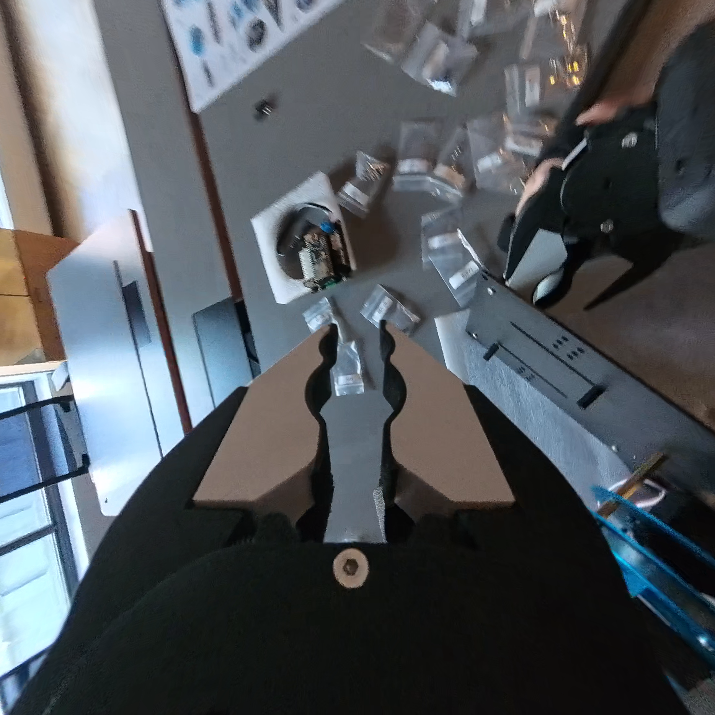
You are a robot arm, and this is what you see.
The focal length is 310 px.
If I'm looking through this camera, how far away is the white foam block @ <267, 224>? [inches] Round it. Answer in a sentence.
Relative to the camera, the white foam block @ <267, 224> sits at a depth of 15 in.
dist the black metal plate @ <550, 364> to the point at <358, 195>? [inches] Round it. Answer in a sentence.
A straight line from the black metal plate @ <550, 364> to the point at <358, 195> would be 10 in long.
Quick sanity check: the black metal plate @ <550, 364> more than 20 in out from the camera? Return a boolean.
False
